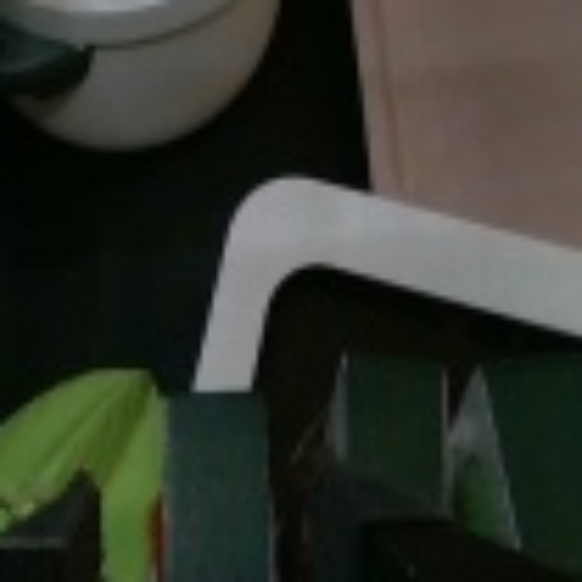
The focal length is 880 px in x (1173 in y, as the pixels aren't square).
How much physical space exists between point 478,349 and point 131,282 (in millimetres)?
103

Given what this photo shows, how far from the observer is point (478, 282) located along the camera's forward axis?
0.759ft

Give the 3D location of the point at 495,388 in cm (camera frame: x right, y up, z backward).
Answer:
(3.9, -1.5, -18.0)

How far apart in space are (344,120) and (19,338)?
119 mm

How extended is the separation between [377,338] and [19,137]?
133mm

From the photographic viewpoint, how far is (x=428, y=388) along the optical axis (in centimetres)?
17.8

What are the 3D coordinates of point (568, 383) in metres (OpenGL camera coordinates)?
(0.054, -0.014, -0.181)

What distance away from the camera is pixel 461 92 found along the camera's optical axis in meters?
0.303

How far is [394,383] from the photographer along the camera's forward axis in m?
0.179

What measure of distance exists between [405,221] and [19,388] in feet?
0.375

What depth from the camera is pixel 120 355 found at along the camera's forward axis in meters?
0.256

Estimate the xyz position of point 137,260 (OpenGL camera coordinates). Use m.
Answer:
(-0.048, 0.007, -0.270)

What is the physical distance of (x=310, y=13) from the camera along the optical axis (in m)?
0.317

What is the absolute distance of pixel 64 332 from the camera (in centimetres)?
25.8

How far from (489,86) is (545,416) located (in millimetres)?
145

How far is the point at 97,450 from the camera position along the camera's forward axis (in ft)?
0.710

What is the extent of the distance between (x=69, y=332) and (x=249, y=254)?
0.062m

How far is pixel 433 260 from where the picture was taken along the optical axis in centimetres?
23.4
